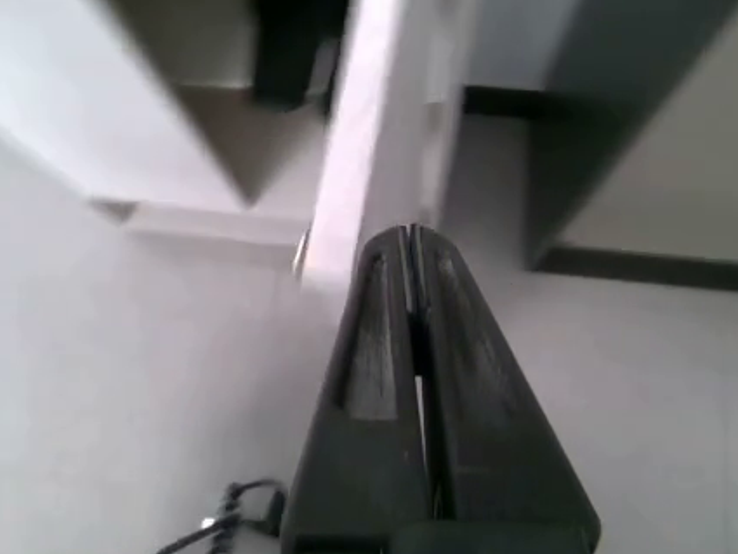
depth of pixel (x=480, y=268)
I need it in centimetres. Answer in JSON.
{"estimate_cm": 104.1}
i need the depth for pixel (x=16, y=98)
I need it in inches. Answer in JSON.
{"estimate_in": 25.6}
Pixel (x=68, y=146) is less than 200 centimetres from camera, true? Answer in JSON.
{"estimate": true}
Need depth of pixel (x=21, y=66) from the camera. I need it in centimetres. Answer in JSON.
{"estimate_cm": 58.1}
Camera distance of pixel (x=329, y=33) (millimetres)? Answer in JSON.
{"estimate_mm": 640}
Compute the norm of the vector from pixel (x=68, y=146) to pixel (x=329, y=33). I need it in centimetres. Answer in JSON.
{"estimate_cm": 39.8}
